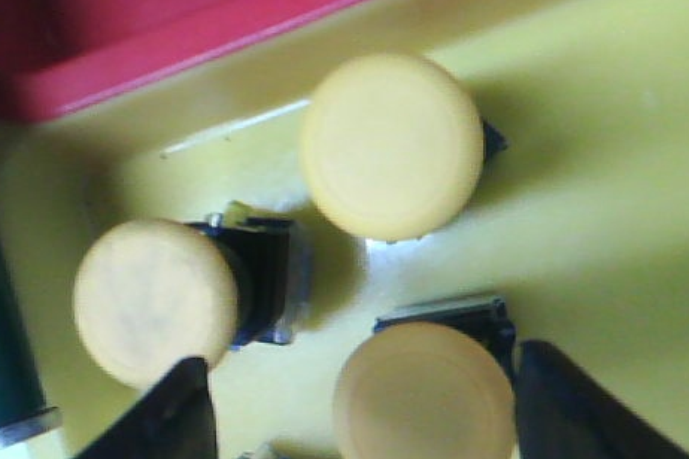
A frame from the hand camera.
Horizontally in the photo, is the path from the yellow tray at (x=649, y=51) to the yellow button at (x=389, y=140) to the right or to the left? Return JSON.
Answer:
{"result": "left"}
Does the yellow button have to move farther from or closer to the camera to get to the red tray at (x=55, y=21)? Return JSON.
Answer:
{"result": "farther"}
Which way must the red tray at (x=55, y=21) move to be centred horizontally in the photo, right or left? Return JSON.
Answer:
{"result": "right"}
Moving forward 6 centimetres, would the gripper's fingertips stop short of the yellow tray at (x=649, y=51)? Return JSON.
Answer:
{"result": true}
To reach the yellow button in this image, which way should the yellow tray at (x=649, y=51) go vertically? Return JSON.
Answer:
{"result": "down"}
